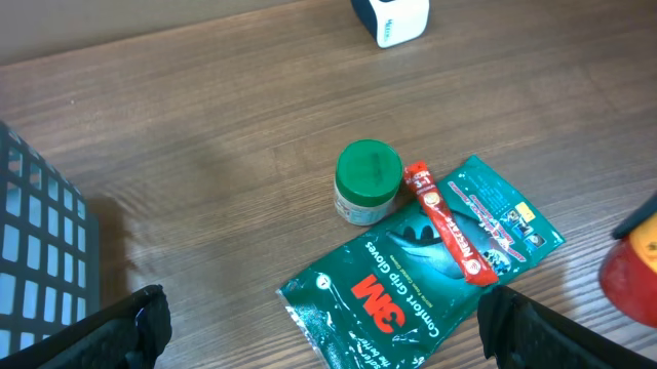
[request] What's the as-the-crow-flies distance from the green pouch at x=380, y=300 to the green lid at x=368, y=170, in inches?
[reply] Approx. 5.2 inches
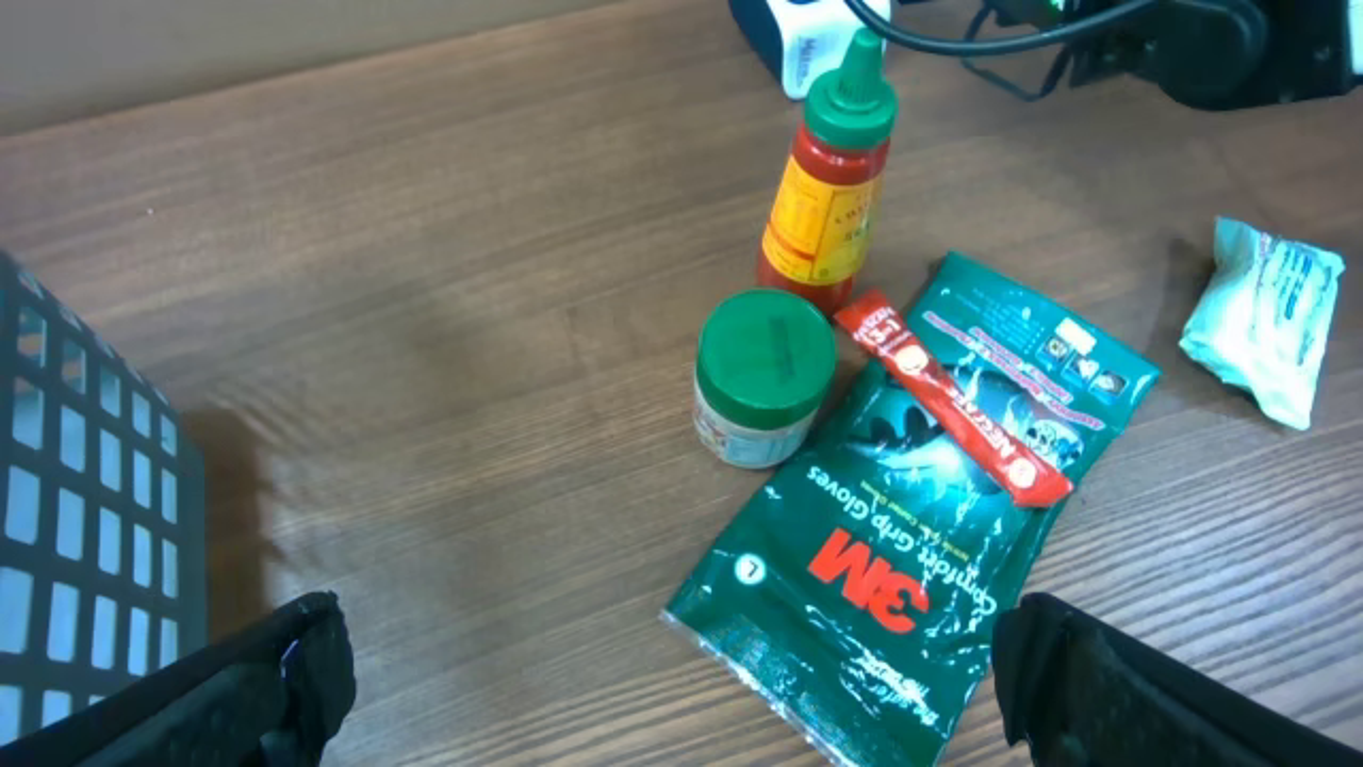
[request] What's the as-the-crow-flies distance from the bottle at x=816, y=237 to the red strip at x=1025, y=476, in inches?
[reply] Approx. 6.7 inches
